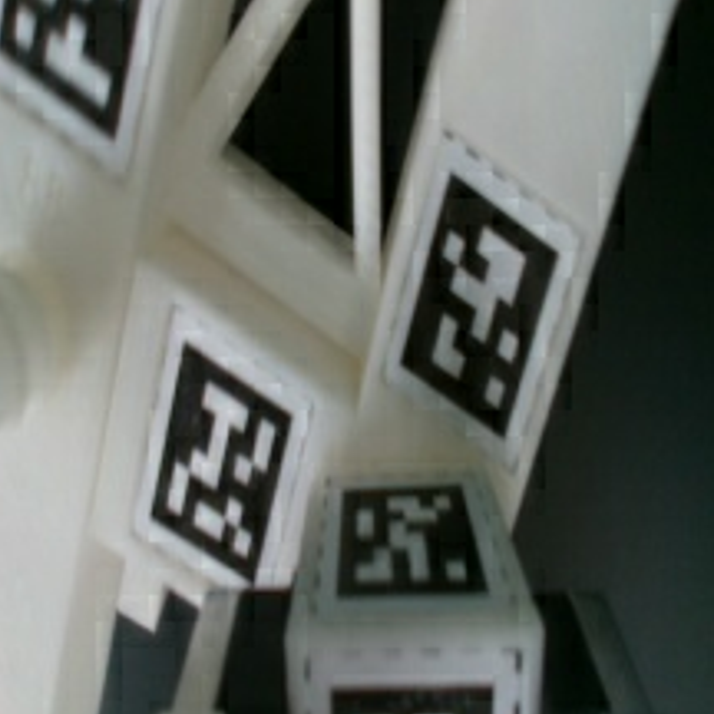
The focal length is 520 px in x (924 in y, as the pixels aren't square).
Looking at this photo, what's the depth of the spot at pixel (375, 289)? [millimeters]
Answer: 93 millimeters.
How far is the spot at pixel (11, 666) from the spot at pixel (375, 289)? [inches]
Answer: 3.1 inches.
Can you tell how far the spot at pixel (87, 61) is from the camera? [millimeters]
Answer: 83 millimeters.
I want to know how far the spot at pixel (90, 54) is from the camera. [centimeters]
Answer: 8.3 centimeters.
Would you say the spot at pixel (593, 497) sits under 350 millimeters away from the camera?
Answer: Yep.
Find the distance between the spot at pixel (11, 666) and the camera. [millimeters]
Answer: 99 millimeters.
